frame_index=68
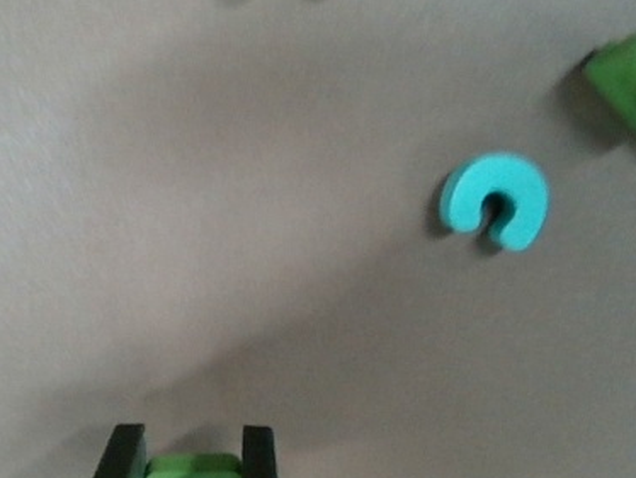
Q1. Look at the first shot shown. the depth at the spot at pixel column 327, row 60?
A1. The depth is 16.5 cm.

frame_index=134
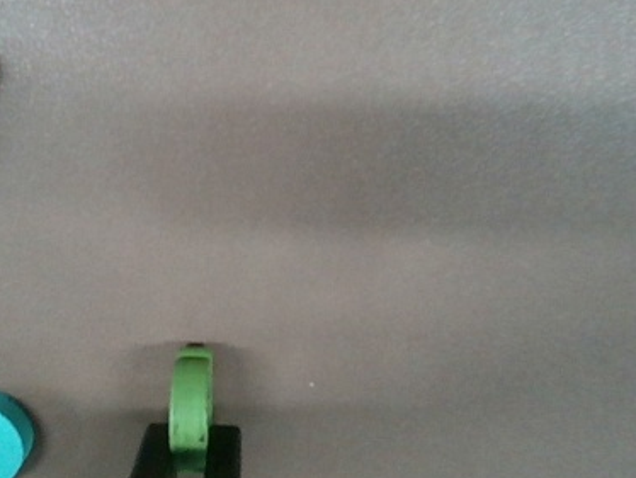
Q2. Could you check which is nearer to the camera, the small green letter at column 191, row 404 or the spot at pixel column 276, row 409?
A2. The small green letter at column 191, row 404 is closest.

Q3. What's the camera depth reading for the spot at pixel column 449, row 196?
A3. Maybe 15.9 cm.

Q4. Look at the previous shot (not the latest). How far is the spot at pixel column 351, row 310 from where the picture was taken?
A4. 17.7 cm, roughly.

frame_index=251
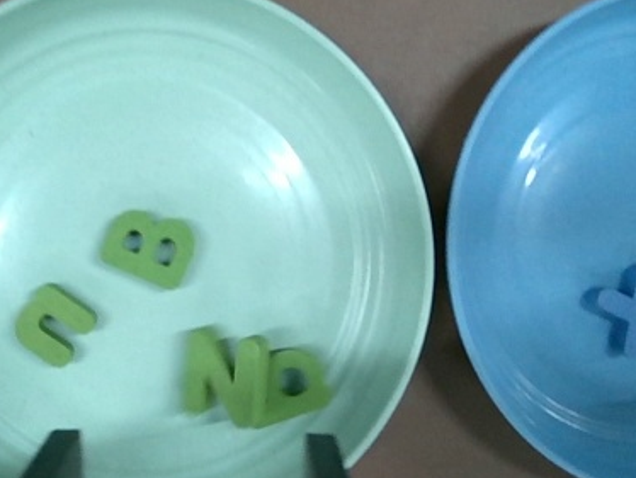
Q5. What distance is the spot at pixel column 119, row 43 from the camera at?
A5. 22.8 cm from the camera.

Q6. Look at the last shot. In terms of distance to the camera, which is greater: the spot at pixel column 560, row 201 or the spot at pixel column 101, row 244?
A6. The spot at pixel column 560, row 201 sits farther back.

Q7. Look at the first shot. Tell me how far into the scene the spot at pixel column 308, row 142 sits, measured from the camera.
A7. 16.7 cm.

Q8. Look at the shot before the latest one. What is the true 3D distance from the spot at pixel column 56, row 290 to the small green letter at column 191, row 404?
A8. Around 4.3 cm, point to point.

